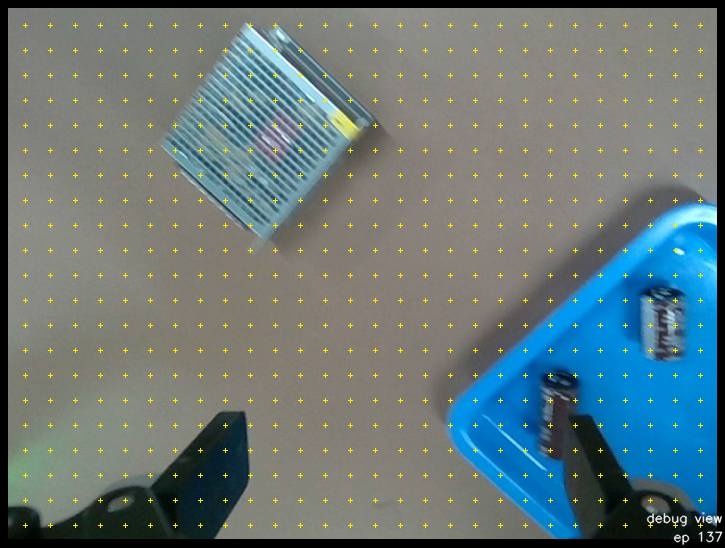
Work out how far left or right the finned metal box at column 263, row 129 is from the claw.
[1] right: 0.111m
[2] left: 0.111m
2
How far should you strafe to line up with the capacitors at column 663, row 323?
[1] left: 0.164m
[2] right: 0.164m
2
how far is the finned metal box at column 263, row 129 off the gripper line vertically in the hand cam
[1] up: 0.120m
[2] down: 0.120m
1
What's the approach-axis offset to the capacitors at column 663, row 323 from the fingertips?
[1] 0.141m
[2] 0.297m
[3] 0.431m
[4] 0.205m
4
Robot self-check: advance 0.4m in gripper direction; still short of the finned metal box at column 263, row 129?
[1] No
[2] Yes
1
